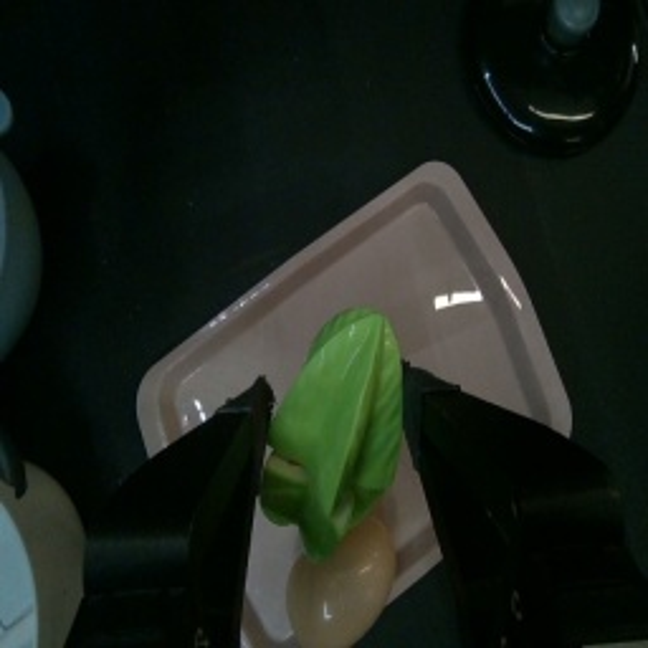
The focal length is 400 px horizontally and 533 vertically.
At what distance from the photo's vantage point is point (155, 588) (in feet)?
0.23

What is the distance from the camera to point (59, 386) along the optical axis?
260mm

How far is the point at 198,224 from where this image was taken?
10.66 inches

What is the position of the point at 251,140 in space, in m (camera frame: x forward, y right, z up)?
(0.276, -0.051, 0.098)

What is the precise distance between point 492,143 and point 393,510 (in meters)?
0.20

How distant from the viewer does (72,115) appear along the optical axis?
0.28 metres

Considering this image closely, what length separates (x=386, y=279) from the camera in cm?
26.5

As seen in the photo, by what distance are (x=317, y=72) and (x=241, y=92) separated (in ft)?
0.18

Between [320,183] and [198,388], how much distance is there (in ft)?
0.43

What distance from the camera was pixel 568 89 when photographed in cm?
26.1

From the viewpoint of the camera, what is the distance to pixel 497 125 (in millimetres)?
275

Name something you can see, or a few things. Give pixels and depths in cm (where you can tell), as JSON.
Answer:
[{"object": "pale pink plate", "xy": [469, 305], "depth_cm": 26.5}, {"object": "yellow-green starfruit", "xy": [337, 446]}]

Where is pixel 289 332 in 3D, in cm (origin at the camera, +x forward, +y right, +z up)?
(26.3, -2.3, -0.3)

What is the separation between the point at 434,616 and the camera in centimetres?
24.9

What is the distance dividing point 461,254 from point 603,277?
9.9 cm
